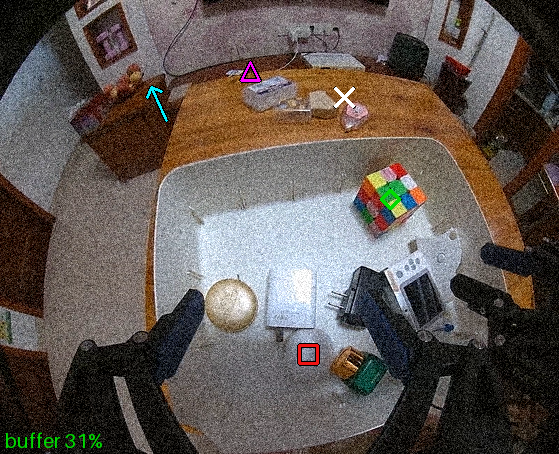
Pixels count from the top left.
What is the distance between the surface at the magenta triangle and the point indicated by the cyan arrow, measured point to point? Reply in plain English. Going straight from the surface at the magenta triangle to the point indicated by the cyan arrow covers 547 millimetres.
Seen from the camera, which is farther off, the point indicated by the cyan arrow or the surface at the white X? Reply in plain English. Of the point indicated by the cyan arrow and the surface at the white X, the camera is farther from the point indicated by the cyan arrow.
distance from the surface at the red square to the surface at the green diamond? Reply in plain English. The Euclidean distance from the surface at the red square to the surface at the green diamond measures 166 millimetres.
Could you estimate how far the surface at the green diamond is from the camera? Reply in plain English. From the viewpoint of this photo, the surface at the green diamond is 191 millimetres away.
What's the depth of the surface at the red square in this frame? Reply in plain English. From the look of it, the surface at the red square is 170 millimetres from the camera.
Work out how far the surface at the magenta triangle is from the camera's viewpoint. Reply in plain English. The surface at the magenta triangle is at a depth of 921 millimetres.
